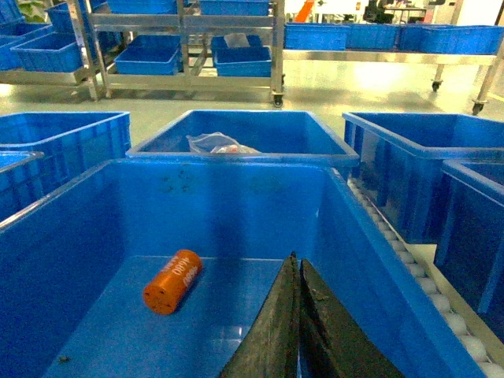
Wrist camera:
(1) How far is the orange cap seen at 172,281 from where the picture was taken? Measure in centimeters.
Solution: 39.6
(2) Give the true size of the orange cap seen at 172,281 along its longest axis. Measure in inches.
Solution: 3.7
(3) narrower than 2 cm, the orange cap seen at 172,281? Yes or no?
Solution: no
